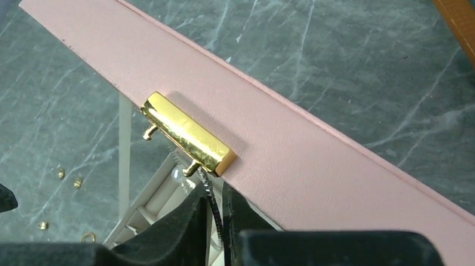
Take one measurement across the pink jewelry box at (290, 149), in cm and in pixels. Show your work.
Physical size ≈ 3.2 cm
Edge pixels: (256, 205), (312, 116)
Size in the image = √((312 − 256)² + (205 − 116)²) = 105 px
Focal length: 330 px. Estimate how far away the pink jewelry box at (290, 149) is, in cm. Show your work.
Depth = focal length × physical size / size in the image = 330 × 3.2 / 105 = 10.1 cm
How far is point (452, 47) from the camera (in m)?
0.291
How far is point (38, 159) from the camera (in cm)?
49.0
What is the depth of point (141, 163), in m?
0.409
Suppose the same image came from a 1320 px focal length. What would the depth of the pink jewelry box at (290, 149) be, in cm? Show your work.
Depth = focal length × physical size / size in the image = 1320 × 3.2 / 105 = 40.2 cm
